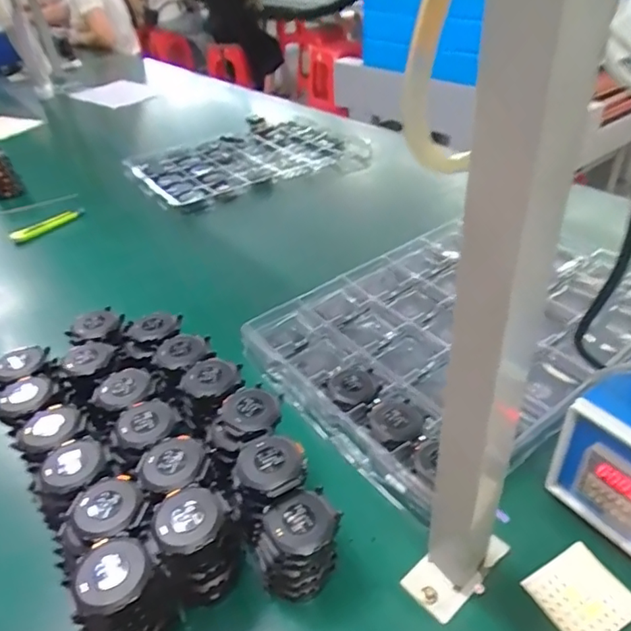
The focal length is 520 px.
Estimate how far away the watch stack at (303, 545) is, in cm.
37.5
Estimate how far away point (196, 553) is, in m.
0.344
